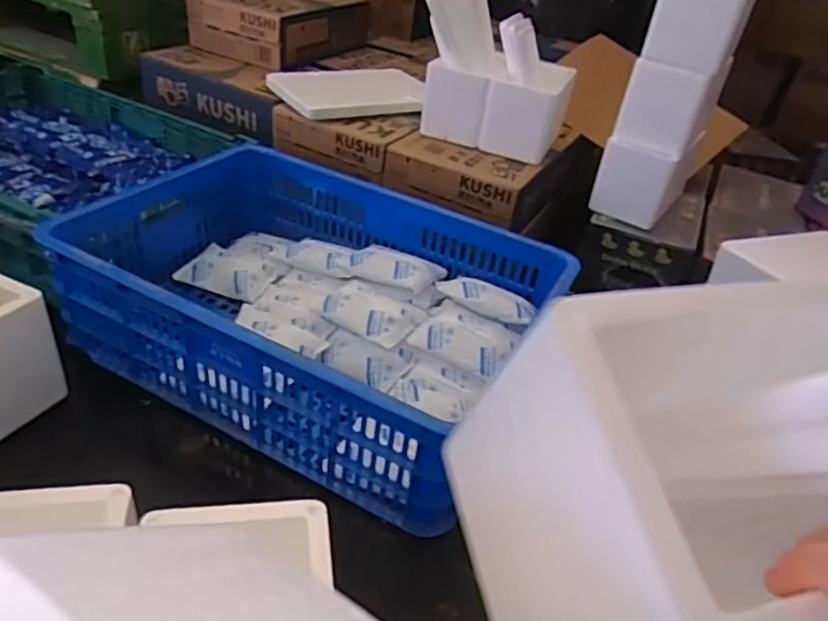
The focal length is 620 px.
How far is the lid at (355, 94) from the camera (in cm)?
130.2
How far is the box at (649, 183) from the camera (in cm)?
114.9
